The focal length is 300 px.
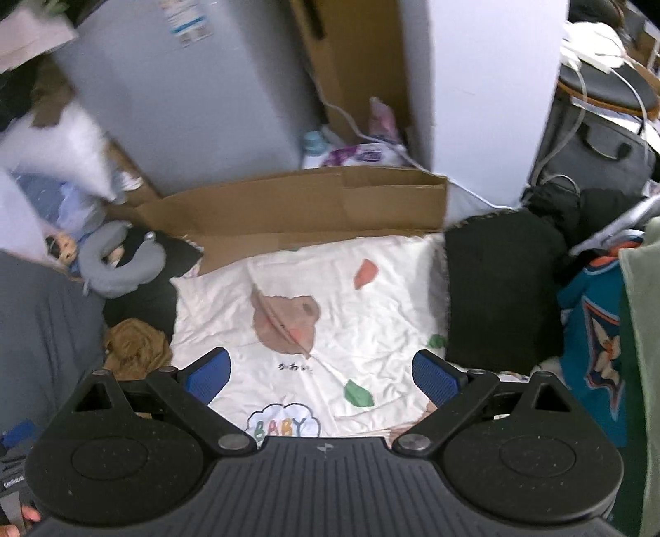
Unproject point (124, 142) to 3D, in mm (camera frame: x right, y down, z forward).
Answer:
(-544, -372, 642)

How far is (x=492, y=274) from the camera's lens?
1.866 feet

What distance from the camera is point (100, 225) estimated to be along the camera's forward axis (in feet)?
2.671

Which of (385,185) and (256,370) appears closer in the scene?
(385,185)

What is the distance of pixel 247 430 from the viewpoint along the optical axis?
649 mm

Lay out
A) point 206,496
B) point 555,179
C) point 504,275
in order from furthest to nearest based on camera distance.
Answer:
point 555,179 → point 504,275 → point 206,496

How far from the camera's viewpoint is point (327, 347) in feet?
2.288

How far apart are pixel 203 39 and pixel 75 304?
0.793 metres

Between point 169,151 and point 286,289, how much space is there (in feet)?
1.615

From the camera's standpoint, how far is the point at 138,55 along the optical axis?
411 mm

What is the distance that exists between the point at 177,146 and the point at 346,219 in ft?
1.607

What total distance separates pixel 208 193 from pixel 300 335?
459 mm

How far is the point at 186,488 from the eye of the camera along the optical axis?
1.59 inches

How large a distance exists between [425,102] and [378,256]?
15.29 inches

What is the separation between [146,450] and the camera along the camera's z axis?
4.7cm

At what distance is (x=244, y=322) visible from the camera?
777 mm

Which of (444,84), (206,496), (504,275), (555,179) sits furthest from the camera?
(555,179)

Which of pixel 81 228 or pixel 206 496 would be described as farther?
pixel 81 228

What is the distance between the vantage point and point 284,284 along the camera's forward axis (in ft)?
2.617

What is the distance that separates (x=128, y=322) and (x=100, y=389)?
34.14 inches

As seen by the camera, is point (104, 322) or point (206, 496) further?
point (104, 322)

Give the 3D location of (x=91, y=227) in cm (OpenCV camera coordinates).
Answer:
(-74.9, -16.7, 76.4)

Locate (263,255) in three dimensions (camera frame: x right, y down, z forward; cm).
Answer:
(-17.5, -7.0, 85.9)
